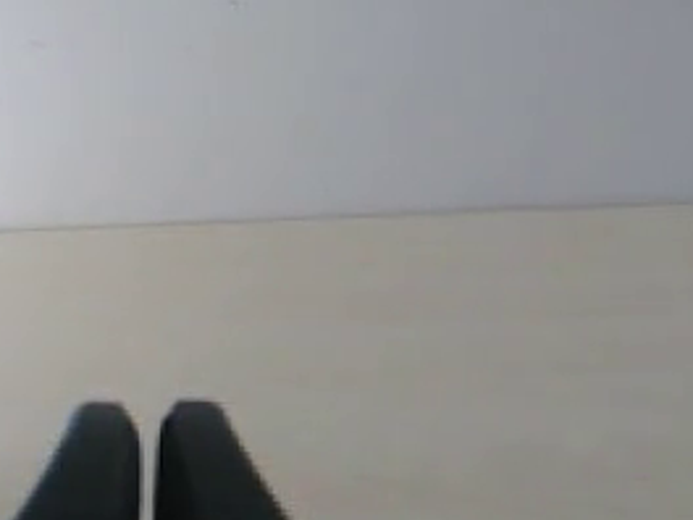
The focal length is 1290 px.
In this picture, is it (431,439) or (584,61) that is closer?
(431,439)

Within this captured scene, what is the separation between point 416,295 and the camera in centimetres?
64.4

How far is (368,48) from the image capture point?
0.675 meters

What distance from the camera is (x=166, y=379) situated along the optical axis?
0.572 meters

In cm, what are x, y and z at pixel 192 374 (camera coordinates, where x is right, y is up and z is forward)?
(-6.8, -5.1, 57.4)

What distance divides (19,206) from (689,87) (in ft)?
1.185

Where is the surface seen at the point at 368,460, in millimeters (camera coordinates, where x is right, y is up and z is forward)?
(8, -78, 519)

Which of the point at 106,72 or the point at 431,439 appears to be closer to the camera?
the point at 431,439

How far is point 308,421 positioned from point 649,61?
285 mm

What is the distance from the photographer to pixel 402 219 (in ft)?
2.371

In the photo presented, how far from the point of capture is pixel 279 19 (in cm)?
66.2

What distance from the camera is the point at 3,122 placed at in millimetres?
674

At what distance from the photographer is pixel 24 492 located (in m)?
0.498

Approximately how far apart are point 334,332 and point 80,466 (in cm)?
50.9

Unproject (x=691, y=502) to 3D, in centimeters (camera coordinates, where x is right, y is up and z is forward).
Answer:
(12.1, -8.5, 49.7)

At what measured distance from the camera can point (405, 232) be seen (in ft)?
2.326

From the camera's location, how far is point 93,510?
0.093 m

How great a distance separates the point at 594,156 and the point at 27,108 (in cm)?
30.5

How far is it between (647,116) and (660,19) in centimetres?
5.3

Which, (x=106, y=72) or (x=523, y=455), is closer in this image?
(x=523, y=455)

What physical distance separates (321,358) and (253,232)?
14.0 centimetres
